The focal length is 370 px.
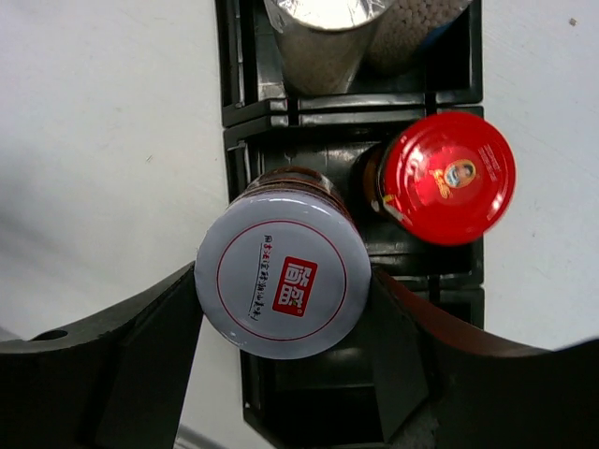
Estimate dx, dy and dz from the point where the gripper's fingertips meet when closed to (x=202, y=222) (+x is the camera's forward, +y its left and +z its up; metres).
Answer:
(0.173, 0.079, 0.024)

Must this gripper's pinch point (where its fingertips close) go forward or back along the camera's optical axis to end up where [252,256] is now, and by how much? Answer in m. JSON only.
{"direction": "back", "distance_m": 0.026}

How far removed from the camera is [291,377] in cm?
33.5

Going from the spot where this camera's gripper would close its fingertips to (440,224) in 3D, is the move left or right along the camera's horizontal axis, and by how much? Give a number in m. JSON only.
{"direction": "right", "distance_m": 0.077}

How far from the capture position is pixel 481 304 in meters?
0.25

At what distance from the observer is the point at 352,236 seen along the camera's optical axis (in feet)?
0.40

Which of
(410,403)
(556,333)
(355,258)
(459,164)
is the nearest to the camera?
(410,403)

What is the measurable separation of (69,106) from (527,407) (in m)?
0.37

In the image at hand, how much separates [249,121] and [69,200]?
18.8cm

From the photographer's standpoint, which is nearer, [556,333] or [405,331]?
[405,331]

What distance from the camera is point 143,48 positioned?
30.8cm

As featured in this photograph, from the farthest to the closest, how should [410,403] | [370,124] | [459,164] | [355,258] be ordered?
[370,124], [459,164], [355,258], [410,403]

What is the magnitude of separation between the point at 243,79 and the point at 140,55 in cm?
10.7

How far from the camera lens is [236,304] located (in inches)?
5.06

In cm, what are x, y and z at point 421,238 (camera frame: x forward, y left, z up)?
(18.9, -6.3, -0.4)

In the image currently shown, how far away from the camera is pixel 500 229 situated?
0.32 meters

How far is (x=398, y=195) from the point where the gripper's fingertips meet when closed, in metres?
0.07

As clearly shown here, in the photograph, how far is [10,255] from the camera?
327mm

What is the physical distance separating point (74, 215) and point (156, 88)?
0.440ft

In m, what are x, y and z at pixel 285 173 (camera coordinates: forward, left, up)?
(0.167, 0.006, 0.026)

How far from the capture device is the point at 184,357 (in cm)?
12.0

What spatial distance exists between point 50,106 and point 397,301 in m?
0.35

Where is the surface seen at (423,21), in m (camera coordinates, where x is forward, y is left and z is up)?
(0.211, -0.072, 0.122)

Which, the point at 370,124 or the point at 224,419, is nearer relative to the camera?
the point at 370,124

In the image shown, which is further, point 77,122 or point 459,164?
point 77,122

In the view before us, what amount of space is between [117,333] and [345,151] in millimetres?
264

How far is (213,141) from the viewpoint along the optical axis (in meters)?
0.32
